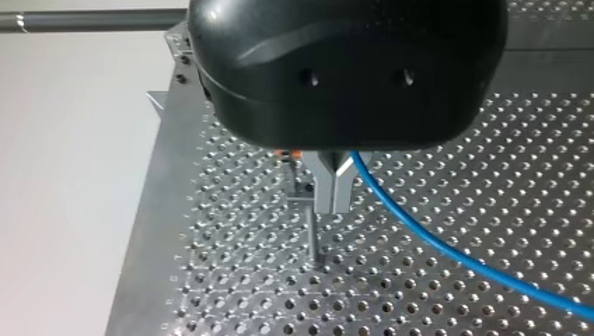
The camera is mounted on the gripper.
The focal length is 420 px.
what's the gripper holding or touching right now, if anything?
it looks like it's at a small grey metal piece with a thin rod, but it's hard to tell if it's gripping it.
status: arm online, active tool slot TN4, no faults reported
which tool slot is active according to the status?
it's tn4
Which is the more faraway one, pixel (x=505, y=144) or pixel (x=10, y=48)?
pixel (x=10, y=48)
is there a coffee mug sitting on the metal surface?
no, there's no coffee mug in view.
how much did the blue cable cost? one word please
unknown
